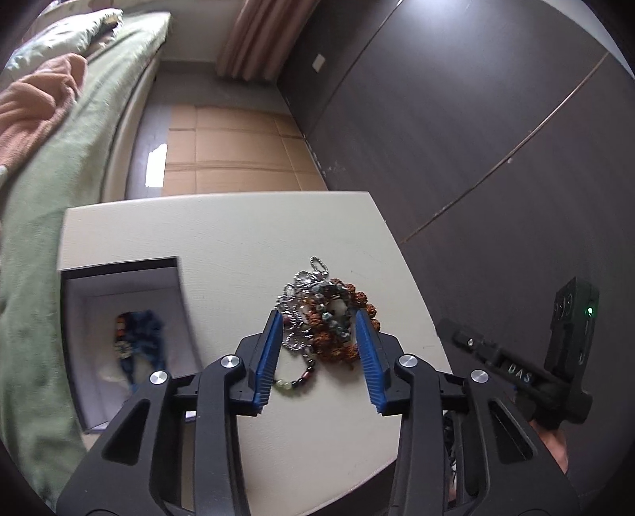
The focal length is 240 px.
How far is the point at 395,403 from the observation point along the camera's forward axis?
6.4 cm

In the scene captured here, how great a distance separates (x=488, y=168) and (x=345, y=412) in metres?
0.642

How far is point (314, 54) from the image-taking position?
1032 millimetres

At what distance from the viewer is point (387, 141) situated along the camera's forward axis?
30.54 inches

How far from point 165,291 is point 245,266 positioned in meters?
0.088

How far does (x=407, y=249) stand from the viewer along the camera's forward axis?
30.19 inches

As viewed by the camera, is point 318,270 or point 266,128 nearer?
point 318,270

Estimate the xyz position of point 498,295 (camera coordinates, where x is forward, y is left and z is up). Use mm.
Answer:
(513, -482, -109)

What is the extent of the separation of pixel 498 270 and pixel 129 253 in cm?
73.6

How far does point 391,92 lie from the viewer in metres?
0.712

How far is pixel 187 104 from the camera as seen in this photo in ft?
3.145

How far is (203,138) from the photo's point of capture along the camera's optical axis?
0.902 meters

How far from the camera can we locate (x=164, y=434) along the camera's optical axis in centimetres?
4.3

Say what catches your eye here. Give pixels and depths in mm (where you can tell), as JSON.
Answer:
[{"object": "pale bench", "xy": [222, 238], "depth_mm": 247}, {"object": "open black box", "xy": [119, 265], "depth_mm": 134}, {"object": "blue bracelet", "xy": [139, 334]}, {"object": "bed", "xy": [48, 167]}]

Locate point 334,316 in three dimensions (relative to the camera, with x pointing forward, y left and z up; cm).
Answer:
(23.1, -1.7, -6.1)

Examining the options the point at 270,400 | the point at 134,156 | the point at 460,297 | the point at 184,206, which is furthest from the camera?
the point at 134,156

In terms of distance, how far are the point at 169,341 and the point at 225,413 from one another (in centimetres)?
15.3

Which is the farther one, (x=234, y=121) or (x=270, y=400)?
(x=234, y=121)
